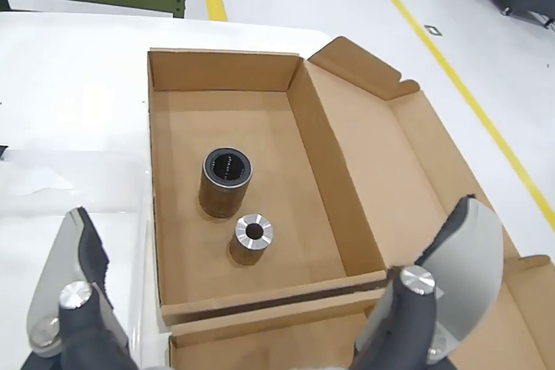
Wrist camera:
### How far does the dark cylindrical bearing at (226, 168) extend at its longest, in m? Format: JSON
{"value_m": 0.079}

